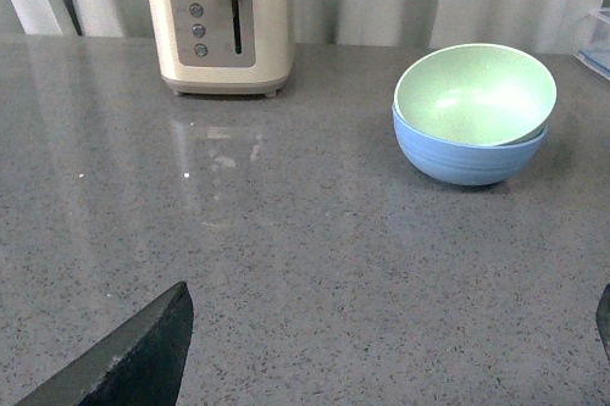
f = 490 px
* **end effector to the green bowl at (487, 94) axial:** 365 millimeters
* **left or right from the fingertips to the green bowl:** right
